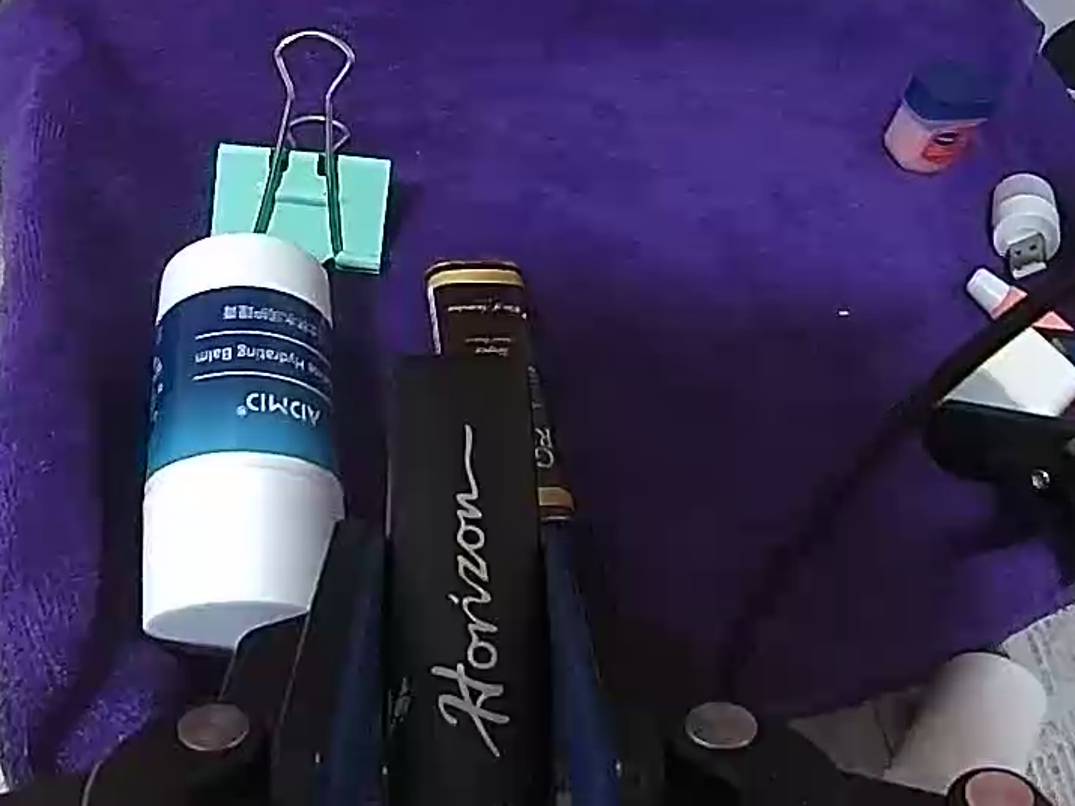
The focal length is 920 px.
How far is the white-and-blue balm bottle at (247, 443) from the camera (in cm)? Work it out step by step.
True size ≈ 3.3 cm
Opposite edges: (149, 436), (337, 450)
Apparent size = √((337 − 149)² + (450 − 436)²) = 189 px
Depth = focal length × true size / apparent size = 920 × 3.3 / 189 = 16.1 cm
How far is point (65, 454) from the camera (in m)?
0.150
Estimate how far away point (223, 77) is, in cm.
23.9
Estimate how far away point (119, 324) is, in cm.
18.5
